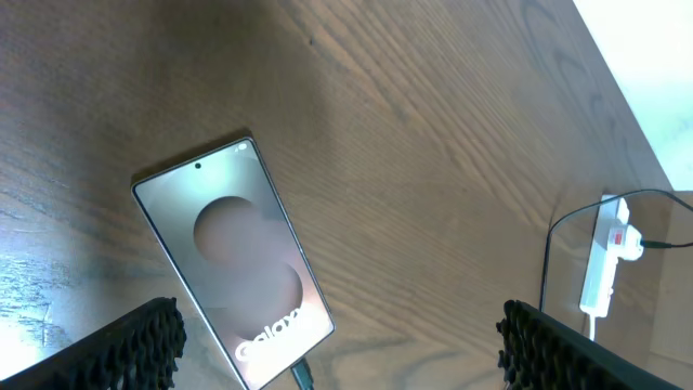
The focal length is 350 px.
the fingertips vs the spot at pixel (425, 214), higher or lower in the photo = lower
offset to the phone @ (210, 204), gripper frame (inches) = left by 3.4, down by 1.1, forward by 4.9
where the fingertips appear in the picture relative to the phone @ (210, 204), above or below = below
